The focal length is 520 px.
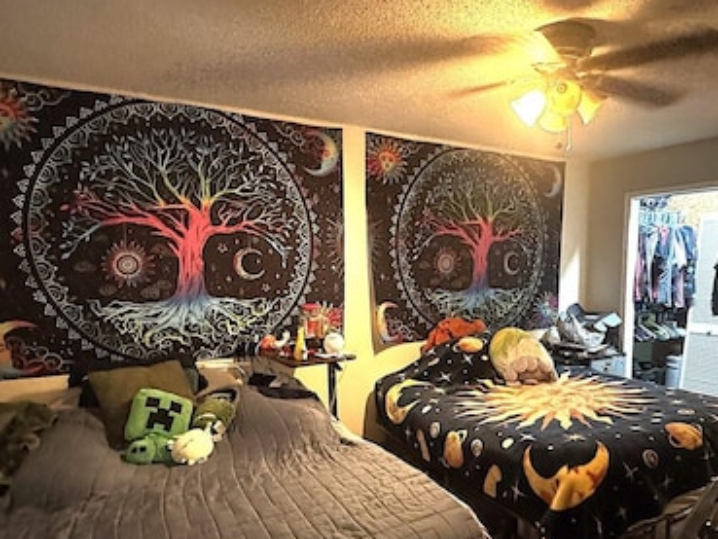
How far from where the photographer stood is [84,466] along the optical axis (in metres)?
2.04

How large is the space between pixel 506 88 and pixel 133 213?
80.1 inches

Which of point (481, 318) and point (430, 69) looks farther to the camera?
point (481, 318)

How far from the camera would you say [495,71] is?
7.89 ft

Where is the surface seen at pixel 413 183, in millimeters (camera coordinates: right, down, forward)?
(408, -581, 3671)

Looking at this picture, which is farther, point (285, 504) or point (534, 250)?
point (534, 250)

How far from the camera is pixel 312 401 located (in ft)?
8.86

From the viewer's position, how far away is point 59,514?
71.0 inches

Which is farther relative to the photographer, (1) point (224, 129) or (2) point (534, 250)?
(2) point (534, 250)

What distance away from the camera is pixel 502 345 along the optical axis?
3.39m

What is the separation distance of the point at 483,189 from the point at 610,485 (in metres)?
2.46

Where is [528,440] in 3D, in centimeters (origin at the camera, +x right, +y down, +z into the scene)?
(77, 78, 219)

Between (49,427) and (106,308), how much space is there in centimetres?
71

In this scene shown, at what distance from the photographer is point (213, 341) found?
10.3 ft

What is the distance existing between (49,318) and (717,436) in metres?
3.34

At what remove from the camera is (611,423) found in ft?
7.53

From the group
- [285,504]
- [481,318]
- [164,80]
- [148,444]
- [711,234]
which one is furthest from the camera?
[711,234]

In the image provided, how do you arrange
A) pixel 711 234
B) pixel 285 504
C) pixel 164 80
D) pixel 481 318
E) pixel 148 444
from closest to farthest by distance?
pixel 285 504 < pixel 148 444 < pixel 164 80 < pixel 481 318 < pixel 711 234

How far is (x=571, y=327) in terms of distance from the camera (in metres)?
3.96

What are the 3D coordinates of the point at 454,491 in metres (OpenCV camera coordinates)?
(0.50, 1.14, 2.52)

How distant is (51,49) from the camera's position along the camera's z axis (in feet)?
7.97

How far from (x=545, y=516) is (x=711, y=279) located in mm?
3911

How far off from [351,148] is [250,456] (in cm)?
208
